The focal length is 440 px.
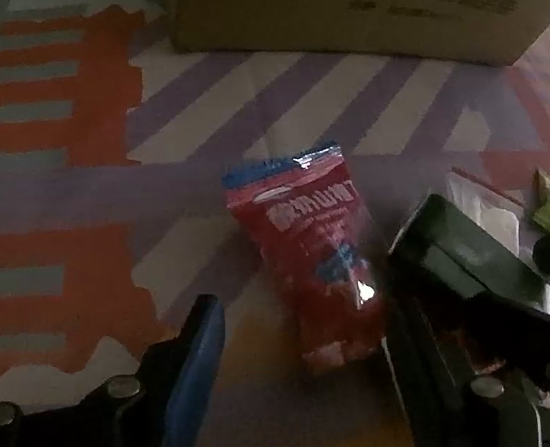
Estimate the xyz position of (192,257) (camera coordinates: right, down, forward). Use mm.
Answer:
(-29, 12, 151)

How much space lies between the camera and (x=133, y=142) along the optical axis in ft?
0.544

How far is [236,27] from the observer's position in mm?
183

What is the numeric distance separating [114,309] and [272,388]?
2.29 inches

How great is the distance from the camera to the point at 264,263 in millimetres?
157

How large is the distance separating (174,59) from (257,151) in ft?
0.206

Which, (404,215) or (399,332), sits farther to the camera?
(404,215)

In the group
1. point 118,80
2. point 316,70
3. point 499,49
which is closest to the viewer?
point 118,80

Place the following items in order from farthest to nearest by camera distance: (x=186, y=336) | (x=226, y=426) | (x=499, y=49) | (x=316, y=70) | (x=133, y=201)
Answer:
(x=499, y=49), (x=316, y=70), (x=133, y=201), (x=226, y=426), (x=186, y=336)

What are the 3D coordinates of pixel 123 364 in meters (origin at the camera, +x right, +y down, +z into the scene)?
(-0.049, 0.046, 0.129)

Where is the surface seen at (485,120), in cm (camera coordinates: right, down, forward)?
(12.2, -5.9, 22.6)

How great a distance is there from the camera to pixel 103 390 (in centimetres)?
8.0

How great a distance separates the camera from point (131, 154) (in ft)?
0.536

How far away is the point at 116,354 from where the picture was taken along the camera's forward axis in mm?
130

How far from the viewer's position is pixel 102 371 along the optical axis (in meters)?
0.126

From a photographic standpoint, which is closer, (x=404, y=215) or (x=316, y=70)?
(x=404, y=215)

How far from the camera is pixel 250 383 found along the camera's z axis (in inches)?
5.37

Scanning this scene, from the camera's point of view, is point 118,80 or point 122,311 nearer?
point 122,311

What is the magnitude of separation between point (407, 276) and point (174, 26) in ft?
0.467

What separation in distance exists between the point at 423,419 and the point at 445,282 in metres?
0.068

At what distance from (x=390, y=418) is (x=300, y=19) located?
0.174 meters

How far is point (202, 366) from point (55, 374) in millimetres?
61

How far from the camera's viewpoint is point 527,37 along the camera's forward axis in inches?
8.93
